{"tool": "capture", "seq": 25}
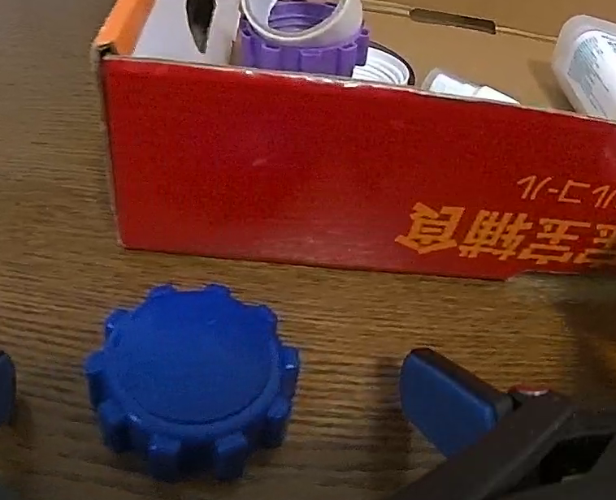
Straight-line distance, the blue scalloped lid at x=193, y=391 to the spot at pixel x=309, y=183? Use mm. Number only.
67
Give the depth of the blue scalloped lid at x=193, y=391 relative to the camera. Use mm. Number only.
142
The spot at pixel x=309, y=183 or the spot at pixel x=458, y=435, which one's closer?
spot at pixel x=458, y=435
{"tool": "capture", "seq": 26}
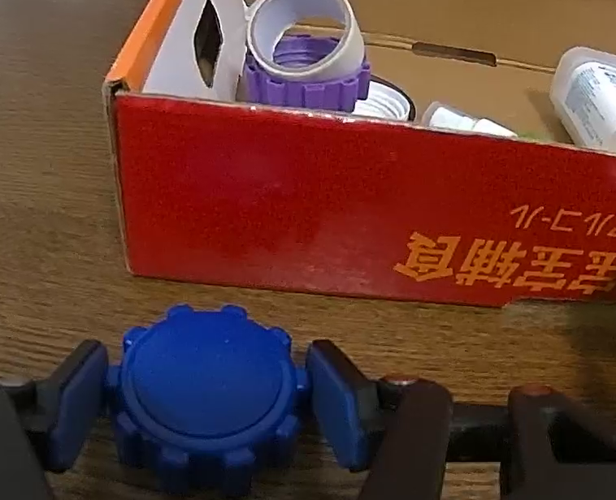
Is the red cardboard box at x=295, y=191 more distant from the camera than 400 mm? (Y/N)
N
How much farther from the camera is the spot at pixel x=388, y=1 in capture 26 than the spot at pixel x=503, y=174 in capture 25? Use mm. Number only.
194
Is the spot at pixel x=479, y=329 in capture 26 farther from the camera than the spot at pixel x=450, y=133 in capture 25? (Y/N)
Y
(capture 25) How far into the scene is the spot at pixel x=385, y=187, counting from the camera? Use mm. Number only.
174
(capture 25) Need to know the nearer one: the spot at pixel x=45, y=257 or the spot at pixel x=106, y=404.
spot at pixel x=106, y=404
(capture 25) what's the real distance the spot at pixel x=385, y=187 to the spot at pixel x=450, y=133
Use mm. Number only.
26
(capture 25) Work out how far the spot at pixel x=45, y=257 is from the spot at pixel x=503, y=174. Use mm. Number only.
147
